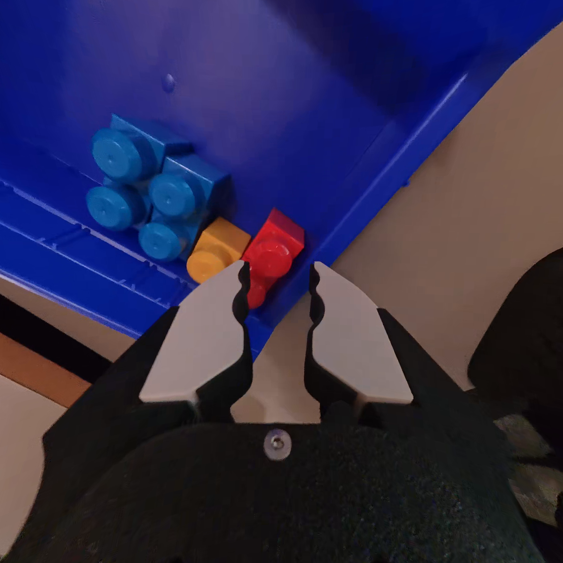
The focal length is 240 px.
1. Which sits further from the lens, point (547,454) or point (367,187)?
Point (547,454)
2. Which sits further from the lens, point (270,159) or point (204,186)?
Point (270,159)
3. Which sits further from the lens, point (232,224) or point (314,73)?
Point (232,224)
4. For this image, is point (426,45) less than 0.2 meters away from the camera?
Yes
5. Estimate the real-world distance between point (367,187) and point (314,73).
0.081 meters
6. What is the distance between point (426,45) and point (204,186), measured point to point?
0.141 meters
